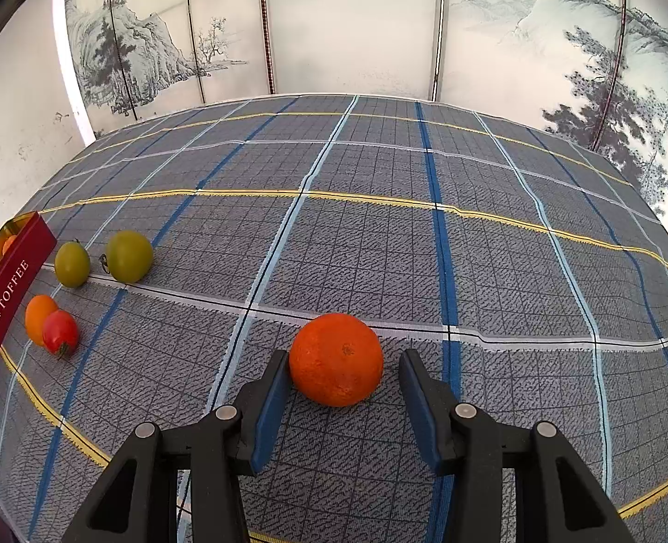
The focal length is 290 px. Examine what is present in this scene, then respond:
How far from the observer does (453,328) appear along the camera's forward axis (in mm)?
134

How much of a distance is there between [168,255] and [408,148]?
0.247 m

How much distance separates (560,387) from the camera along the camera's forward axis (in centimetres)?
10.4

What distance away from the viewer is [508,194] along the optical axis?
0.219m

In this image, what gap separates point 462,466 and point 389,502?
2.06 inches

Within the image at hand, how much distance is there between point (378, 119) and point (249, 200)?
0.229 meters

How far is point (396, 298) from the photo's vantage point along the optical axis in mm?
148

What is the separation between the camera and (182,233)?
196 mm

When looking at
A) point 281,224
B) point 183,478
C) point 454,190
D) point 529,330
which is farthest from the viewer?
point 454,190

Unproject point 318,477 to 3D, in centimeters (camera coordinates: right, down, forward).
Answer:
(-0.7, 8.1, 9.1)

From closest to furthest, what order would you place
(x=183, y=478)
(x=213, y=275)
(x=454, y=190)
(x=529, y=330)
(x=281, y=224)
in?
(x=183, y=478), (x=529, y=330), (x=213, y=275), (x=281, y=224), (x=454, y=190)

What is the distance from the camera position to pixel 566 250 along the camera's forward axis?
0.558 feet

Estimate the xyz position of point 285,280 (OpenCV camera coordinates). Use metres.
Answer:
(-0.027, 0.005, 0.160)

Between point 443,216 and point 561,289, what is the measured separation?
0.332ft

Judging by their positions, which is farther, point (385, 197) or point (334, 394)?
point (385, 197)

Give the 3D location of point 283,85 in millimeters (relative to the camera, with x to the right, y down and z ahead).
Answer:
(-161, -584, 749)

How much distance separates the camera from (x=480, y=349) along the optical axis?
4.89 inches

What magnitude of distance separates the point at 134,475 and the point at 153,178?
31.8cm

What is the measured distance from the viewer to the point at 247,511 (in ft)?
0.264

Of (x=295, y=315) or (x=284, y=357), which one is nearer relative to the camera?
(x=284, y=357)

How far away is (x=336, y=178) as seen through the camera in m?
0.233

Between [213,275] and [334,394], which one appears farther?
[213,275]

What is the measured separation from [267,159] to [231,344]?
0.200m
